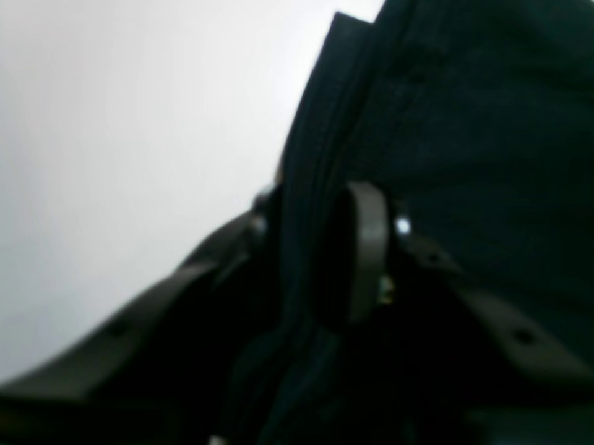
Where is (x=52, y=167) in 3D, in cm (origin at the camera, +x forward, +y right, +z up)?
(11.8, -8.2, 1.8)

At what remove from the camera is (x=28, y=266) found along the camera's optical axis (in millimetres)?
118

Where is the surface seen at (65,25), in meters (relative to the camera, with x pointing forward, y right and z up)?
(0.120, -0.079, 0.068)

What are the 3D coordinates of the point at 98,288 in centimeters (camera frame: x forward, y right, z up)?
(11.9, -6.7, -2.2)

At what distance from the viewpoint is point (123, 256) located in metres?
0.119

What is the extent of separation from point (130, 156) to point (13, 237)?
47 millimetres

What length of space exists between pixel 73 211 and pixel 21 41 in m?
0.061

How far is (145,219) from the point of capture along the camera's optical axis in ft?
0.389

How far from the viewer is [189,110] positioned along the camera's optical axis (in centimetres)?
11.9

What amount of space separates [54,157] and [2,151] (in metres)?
0.018

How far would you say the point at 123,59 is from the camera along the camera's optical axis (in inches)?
4.72

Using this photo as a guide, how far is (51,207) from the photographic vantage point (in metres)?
0.118

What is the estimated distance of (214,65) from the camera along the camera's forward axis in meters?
0.120

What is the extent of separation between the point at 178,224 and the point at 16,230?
0.053 meters

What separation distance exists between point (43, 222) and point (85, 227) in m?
0.014

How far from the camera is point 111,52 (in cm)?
12.0

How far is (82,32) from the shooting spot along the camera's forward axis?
120mm

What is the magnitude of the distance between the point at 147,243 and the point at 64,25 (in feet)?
0.263
